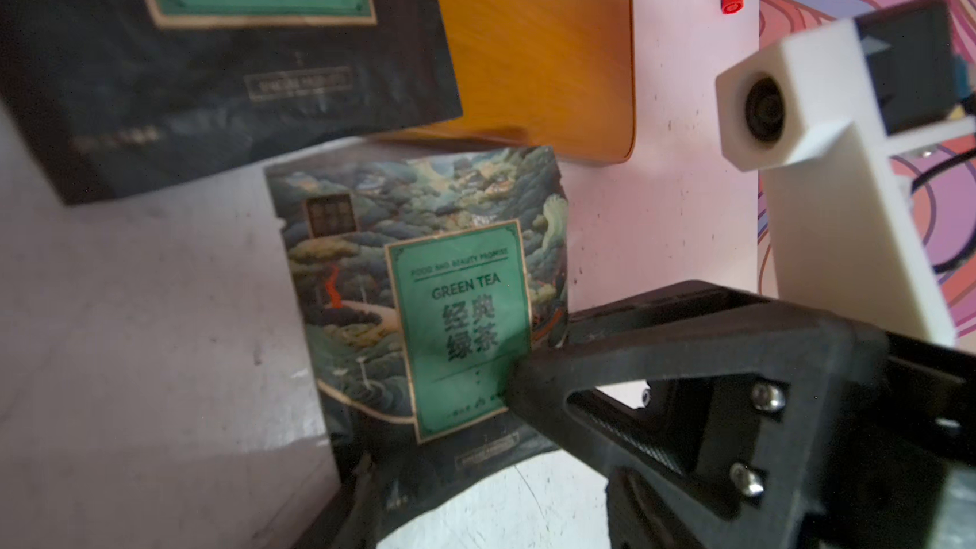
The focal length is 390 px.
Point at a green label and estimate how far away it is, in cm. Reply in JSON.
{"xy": [458, 277], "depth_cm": 9.7}
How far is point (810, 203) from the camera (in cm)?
11.8
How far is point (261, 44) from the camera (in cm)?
6.5
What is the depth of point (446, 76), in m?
0.096
